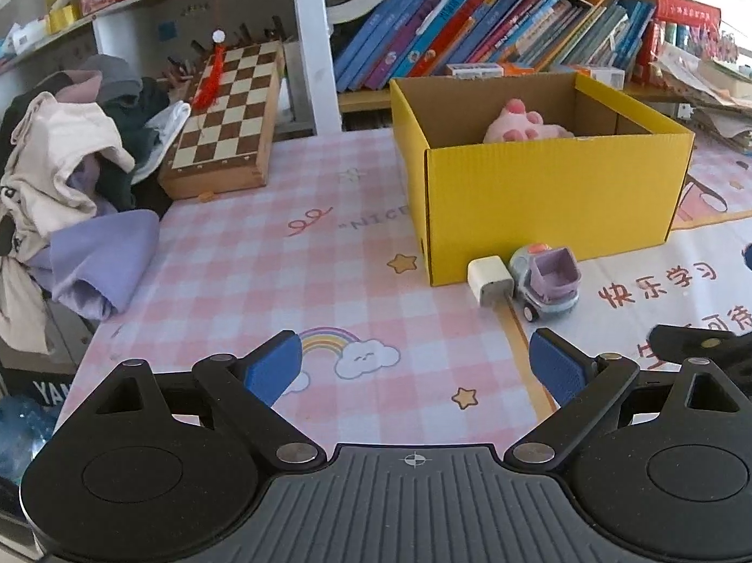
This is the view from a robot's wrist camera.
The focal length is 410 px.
Question: Tell me whether the white charger plug needs to go down or up in the image to reach the wooden chessboard case at pixel (x=226, y=124).
Answer: up

Question: Toward the white charger plug: does the pink plush toy go closer to the camera or farther from the camera?
Answer: closer

Question: The pink plush toy stays put; to reach it, must the open yellow cardboard box at pixel (x=551, y=194) move farther from the camera or closer to it?
Answer: farther

Question: Moving the open yellow cardboard box at pixel (x=551, y=194) so it sits at the wooden chessboard case at pixel (x=226, y=124): farther from the camera, or closer to the camera?
Answer: farther

